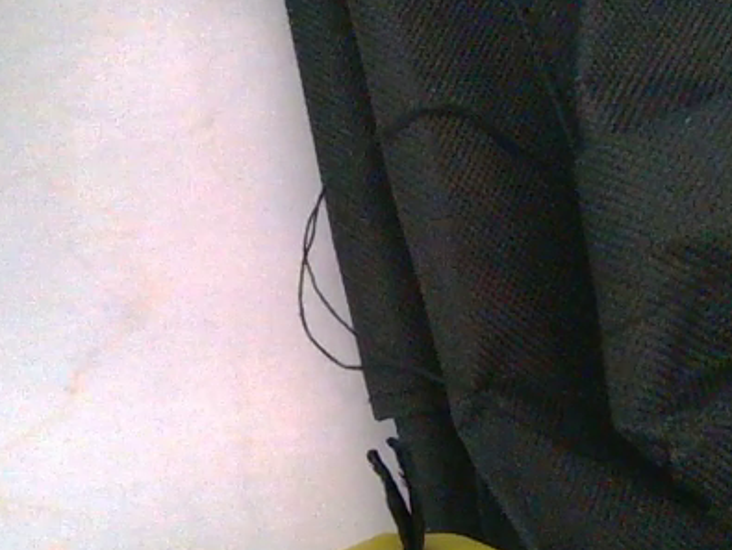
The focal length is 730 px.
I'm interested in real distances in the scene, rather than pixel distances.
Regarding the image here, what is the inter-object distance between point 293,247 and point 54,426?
0.058m

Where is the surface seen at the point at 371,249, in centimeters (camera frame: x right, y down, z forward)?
(0.1, -0.5, 13.5)

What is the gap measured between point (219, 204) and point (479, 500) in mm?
80

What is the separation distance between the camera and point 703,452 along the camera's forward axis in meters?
0.095

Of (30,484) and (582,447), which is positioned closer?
(582,447)

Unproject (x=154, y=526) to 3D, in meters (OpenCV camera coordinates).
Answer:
(-0.040, 0.047, 0.137)

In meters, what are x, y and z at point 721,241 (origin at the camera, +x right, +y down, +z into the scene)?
(0.048, -0.004, 0.095)

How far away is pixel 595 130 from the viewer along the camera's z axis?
0.102 meters

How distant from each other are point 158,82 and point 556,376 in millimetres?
109

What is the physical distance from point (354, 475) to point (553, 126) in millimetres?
74

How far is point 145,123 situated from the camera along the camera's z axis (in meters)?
0.160

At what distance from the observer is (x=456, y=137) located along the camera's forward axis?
109 mm

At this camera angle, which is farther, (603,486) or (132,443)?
(132,443)

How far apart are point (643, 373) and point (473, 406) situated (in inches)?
0.96

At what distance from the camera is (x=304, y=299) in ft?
0.490

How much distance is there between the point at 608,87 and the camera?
0.103 metres

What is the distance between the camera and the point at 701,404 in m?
0.096

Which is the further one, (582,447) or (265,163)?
(265,163)

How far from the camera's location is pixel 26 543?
13.6 cm

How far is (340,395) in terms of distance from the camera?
144 mm

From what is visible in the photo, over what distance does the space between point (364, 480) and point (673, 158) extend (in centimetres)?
8.1
